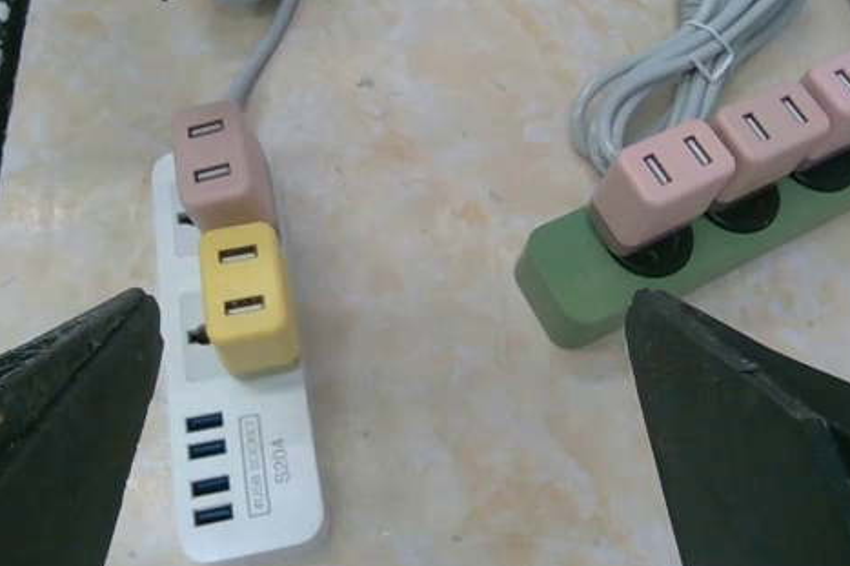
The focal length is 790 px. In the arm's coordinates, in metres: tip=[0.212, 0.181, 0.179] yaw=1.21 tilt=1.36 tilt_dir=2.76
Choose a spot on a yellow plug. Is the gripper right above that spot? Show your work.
Yellow plug: pixel (250, 319)
Spot straight below the gripper: (370, 471)
Gap right in the image ~ -0.041 m
Gap up in the image ~ 0.032 m
Image right, in the arm's axes = (cos(yaw), sin(yaw)) = (cos(1.21), sin(1.21)) = (0.353, 0.936)
Image up, in the arm's axes = (-sin(yaw), cos(yaw)) = (-0.936, 0.353)
Move = gap right * image right + gap up * image up = -0.041 * (0.353, 0.936) + 0.032 * (-0.936, 0.353) = (-0.044, -0.027) m
Target = tip + move = (0.212, 0.181) + (-0.044, -0.027) = (0.168, 0.154) m
Distance to move = sqrt((-0.044)**2 + (-0.027)**2) = 0.052 m
Lined up (within 0.02 m)? 0.052 >= 0.02, so no
